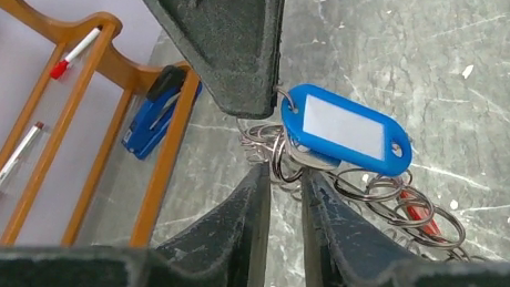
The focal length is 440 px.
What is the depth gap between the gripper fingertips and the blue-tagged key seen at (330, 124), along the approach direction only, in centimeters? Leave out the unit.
0.6

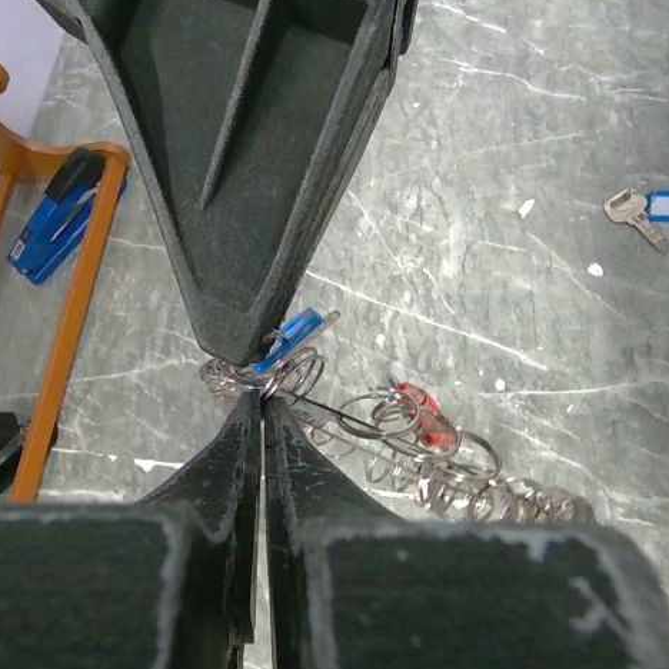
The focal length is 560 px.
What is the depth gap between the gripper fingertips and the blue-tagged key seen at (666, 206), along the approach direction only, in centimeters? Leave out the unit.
24.4

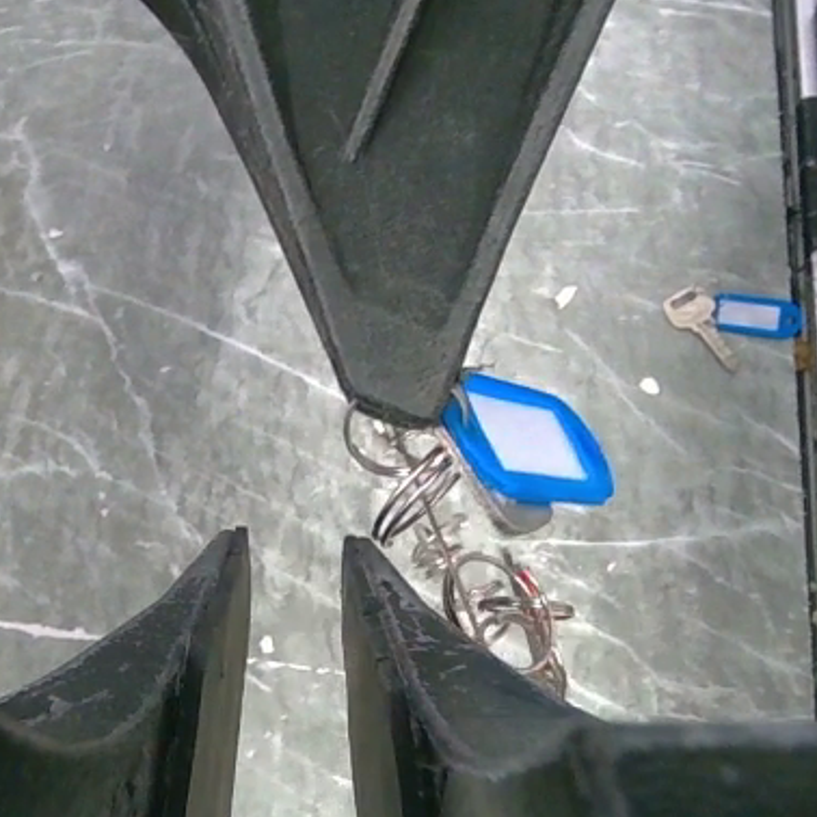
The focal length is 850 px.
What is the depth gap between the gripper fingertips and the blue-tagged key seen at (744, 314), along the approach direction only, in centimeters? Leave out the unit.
27.2

